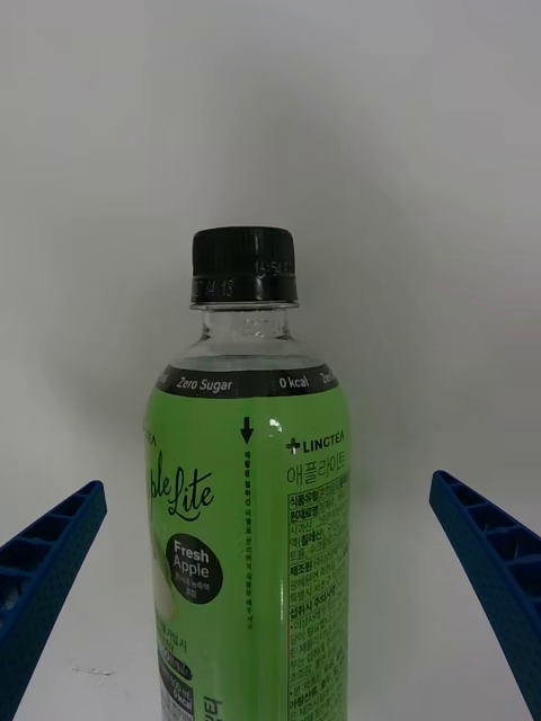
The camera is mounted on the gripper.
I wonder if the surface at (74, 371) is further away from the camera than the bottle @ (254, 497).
Yes
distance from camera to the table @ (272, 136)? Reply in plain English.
Somewhere near 15.6 cm.
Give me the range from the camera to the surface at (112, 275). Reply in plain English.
17.9 cm, roughly.
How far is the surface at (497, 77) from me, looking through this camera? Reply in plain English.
It's 13.6 cm away.
